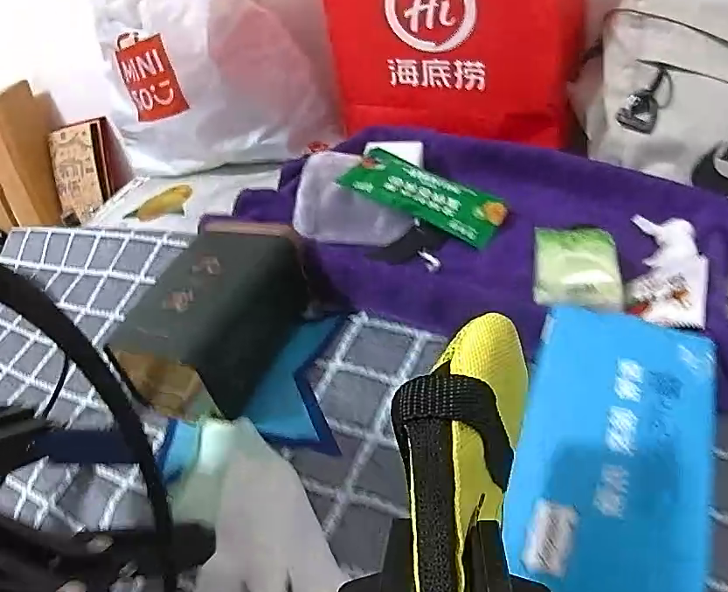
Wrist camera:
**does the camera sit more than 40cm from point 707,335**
Nope.

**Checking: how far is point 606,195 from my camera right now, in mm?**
416mm.

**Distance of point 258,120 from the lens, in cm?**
52.6cm.

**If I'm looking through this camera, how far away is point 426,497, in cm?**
10.0cm.

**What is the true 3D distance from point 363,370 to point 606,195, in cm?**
25.8cm.

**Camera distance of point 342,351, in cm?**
33.5cm.

